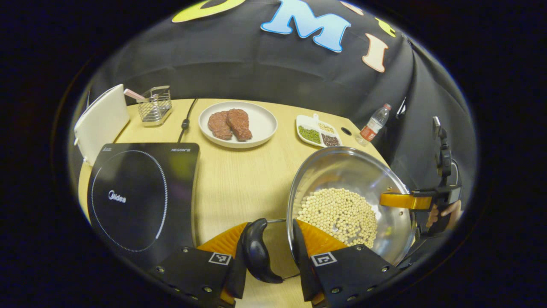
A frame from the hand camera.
**Question:** What's the camera's distance to the soybeans at (337, 211) in centimeters? Just the number.
**Answer:** 20.0

**Question:** Which of the two, point (256, 77) or point (224, 187), is further from the camera?
**Answer:** point (256, 77)

**Question:** When you look at this photo, can you tell me which of the two, point (166, 97) or point (351, 96), is positioned farther away from the camera that took it?
**Answer:** point (351, 96)

**Question:** Is the camera closer to point (254, 142) than to point (274, 149)?
**Answer:** yes

**Question:** Camera-to-point (223, 78) range in centimeters? Just the number.
**Answer:** 40.9

**Question:** need distance the soybeans at (337, 211) to point (166, 97)
(Unit: centimeters) Just the number.
**Answer:** 55.2

